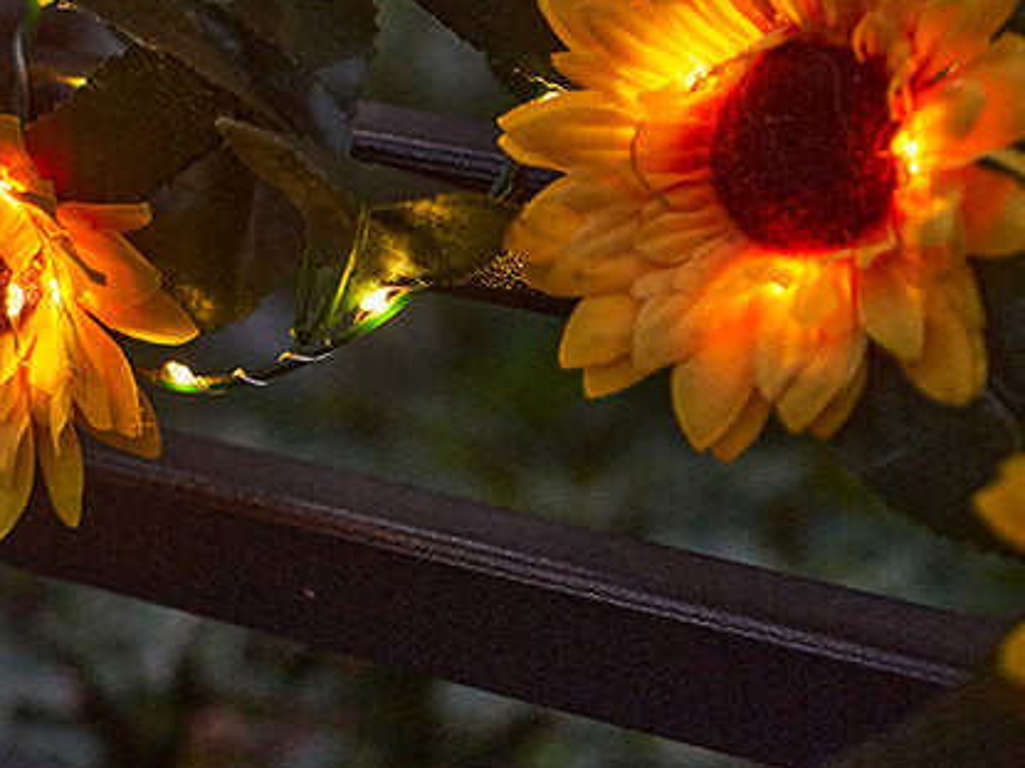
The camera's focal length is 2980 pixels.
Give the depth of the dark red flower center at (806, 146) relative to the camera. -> Approximately 44.1 cm.
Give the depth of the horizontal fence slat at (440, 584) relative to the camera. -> Approximately 54.5 cm.
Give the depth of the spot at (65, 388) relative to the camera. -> Approximately 49.7 cm.
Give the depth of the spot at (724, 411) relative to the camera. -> Approximately 44.5 cm.
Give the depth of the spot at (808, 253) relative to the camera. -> Approximately 44.3 cm.
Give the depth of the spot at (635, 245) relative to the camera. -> Approximately 45.2 cm.
